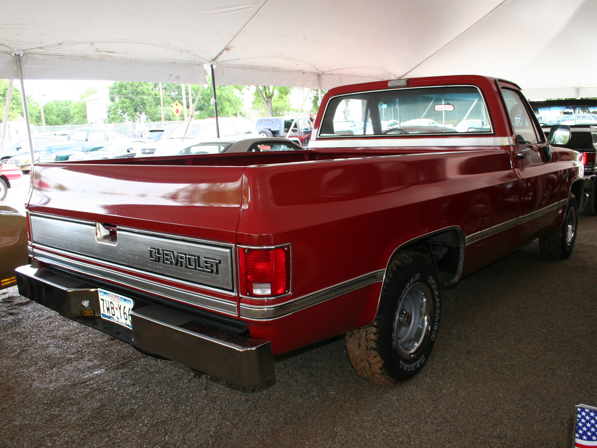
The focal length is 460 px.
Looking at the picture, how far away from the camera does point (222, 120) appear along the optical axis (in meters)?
17.8

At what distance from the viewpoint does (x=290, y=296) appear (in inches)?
72.0

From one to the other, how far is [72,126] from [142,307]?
3334 cm

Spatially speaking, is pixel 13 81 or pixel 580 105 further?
pixel 580 105

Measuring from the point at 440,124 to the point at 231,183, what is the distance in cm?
248

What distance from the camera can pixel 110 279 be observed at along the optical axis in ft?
7.56

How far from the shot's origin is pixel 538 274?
15.2ft

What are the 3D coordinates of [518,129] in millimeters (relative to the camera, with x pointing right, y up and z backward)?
(1801, 772, -3732)

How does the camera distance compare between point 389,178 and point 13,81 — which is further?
point 13,81

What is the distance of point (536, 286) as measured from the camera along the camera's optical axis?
427cm

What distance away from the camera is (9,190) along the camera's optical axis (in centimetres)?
1268

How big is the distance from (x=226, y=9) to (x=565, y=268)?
594 centimetres

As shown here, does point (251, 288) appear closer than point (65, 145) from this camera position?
Yes

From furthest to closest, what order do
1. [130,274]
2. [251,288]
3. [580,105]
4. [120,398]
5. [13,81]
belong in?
[580,105] → [13,81] → [120,398] → [130,274] → [251,288]

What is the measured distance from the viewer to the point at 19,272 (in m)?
2.75

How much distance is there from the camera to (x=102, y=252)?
7.61 feet

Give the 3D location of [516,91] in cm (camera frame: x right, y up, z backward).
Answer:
(190, 115, -396)

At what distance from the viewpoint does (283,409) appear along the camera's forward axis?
252 centimetres

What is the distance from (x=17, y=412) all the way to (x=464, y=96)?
12.0 ft

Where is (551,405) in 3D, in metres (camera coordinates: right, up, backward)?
(1.35, -0.97, -2.43)

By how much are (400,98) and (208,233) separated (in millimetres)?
2676

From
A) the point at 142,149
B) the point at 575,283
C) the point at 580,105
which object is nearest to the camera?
the point at 575,283

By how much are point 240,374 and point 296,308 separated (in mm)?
335
